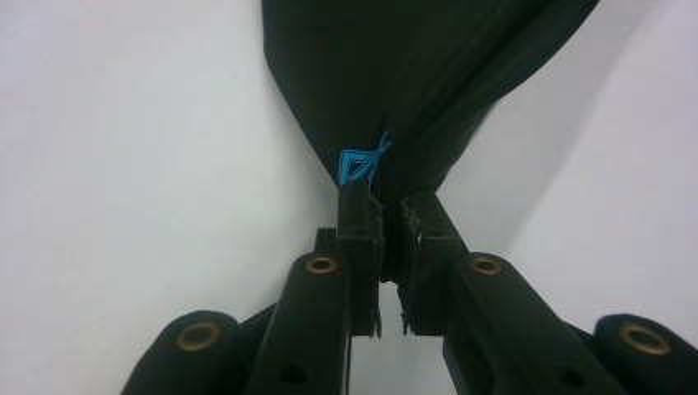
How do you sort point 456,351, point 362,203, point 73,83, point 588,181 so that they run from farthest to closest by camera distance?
1. point 73,83
2. point 588,181
3. point 362,203
4. point 456,351

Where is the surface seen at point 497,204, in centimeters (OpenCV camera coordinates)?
(6.6, 0.3, 15.8)

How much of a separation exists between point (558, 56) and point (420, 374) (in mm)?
174

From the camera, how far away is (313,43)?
0.628 ft

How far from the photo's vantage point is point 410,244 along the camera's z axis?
3.32 inches

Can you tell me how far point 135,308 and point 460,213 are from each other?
0.15 m

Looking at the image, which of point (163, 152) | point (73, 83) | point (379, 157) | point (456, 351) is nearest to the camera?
point (456, 351)

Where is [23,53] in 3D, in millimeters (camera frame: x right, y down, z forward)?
(-213, -95, 233)

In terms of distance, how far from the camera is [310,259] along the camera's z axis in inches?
3.04

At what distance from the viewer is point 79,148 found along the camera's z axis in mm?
194

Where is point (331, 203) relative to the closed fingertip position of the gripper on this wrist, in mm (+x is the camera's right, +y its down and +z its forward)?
(-18, -5, 53)

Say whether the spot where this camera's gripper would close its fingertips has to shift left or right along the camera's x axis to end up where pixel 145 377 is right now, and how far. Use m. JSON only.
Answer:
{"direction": "left", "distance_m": 0.038}

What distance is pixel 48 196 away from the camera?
184 millimetres

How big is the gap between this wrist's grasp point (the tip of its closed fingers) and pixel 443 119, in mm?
51

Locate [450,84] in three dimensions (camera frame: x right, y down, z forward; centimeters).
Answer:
(4.2, -4.7, 14.8)

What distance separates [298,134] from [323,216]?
4.8 cm

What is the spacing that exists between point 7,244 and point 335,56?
0.611 ft

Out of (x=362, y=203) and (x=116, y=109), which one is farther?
(x=116, y=109)

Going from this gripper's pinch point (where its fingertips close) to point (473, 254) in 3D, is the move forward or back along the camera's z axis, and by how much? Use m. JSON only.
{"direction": "back", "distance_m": 0.037}

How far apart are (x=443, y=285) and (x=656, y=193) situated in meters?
0.14

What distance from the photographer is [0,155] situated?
0.20m

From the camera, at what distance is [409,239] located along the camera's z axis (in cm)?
8.7

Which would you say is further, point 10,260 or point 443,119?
point 10,260

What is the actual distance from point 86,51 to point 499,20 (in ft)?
0.81

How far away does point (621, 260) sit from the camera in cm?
14.3

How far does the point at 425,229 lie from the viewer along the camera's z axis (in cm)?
8.1

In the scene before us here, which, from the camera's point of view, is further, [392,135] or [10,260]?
[10,260]
